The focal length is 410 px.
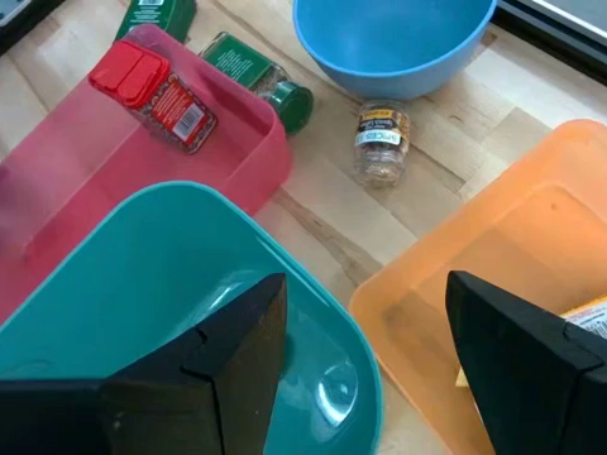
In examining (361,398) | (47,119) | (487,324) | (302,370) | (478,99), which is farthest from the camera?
(47,119)

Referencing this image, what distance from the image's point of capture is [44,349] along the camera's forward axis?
26.5 cm

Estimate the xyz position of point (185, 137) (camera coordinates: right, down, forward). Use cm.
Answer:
(-10.4, -8.0, 37.4)

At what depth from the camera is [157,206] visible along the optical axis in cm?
25.1

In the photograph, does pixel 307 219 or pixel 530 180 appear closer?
pixel 530 180

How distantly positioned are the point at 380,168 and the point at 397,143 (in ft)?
0.07

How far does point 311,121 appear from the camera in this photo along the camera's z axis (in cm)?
36.3

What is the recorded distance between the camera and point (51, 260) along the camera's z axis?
0.40 m

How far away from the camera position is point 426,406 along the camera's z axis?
0.27 m

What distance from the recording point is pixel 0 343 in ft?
0.80

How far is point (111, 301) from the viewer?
11.07 inches

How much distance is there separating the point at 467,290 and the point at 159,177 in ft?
1.16

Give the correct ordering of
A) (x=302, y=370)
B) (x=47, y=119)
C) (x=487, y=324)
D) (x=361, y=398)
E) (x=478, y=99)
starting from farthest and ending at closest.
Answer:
(x=47, y=119) > (x=478, y=99) > (x=302, y=370) > (x=361, y=398) > (x=487, y=324)

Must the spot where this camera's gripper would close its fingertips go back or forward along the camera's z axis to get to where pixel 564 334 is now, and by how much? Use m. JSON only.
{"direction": "back", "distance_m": 0.041}

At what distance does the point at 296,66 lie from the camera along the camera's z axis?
0.39 meters

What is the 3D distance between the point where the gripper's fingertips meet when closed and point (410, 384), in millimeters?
194

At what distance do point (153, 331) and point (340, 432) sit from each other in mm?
159

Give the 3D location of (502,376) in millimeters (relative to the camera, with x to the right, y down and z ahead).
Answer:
(38, 28, 76)

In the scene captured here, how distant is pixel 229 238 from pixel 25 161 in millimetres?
218

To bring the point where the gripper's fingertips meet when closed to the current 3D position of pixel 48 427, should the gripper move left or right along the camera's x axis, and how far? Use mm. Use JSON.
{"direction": "left", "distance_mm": 41}

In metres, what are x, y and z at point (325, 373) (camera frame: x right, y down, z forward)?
(0.016, 0.102, 0.288)

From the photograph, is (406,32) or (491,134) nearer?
(491,134)

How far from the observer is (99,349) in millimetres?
296

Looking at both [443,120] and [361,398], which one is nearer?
[361,398]

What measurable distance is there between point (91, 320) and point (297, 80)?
259 mm

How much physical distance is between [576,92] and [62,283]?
0.38 metres

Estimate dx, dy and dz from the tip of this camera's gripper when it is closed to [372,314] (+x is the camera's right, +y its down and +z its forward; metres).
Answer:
(0.030, 0.044, 0.183)
